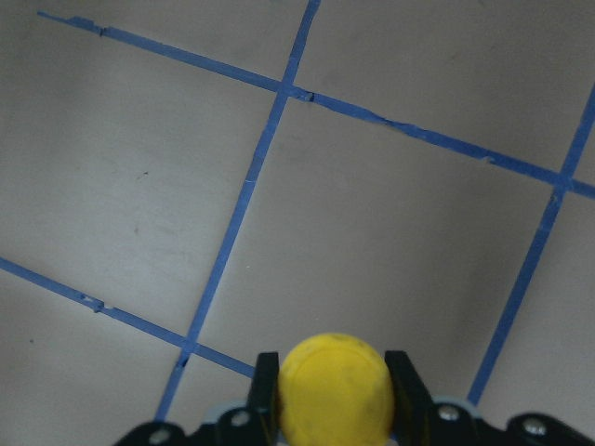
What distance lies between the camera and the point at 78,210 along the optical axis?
38.5 cm

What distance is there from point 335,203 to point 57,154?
253mm

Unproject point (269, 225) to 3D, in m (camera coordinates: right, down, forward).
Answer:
(-0.026, 0.002, 0.365)

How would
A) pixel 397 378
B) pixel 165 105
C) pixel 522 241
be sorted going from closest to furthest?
pixel 397 378
pixel 522 241
pixel 165 105

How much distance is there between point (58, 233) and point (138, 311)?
0.334ft

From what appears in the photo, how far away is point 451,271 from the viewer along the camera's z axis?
1.141 ft

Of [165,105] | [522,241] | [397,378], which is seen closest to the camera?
[397,378]

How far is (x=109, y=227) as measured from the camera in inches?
15.02

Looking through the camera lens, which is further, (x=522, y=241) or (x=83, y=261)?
(x=83, y=261)

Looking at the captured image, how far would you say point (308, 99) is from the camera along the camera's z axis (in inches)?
14.29

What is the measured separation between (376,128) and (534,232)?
0.149 metres

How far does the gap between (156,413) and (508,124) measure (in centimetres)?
38.0

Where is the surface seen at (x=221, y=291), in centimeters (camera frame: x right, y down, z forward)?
(-6.6, 5.8, 36.9)

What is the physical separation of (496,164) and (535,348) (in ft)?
0.487

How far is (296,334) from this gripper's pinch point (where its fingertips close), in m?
0.205

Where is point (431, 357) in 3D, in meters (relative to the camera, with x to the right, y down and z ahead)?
(0.107, 0.108, 0.349)

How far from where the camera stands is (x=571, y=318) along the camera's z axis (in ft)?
1.105

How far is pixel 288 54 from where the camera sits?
0.365 meters

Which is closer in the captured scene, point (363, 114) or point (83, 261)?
point (363, 114)

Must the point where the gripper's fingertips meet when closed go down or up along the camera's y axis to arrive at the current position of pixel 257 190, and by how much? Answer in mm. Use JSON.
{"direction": "up", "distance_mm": 86}

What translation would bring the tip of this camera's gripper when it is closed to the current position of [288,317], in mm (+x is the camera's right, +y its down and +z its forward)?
(-21, 21, 202)

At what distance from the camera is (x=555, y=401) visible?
0.337m

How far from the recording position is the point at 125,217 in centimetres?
38.0

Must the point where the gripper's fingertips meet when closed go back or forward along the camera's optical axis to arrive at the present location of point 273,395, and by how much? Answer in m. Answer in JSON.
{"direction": "back", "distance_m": 0.026}

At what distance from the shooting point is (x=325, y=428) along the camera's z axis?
0.133 meters

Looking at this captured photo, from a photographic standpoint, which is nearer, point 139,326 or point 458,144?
point 458,144

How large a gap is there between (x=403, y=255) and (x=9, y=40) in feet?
1.324
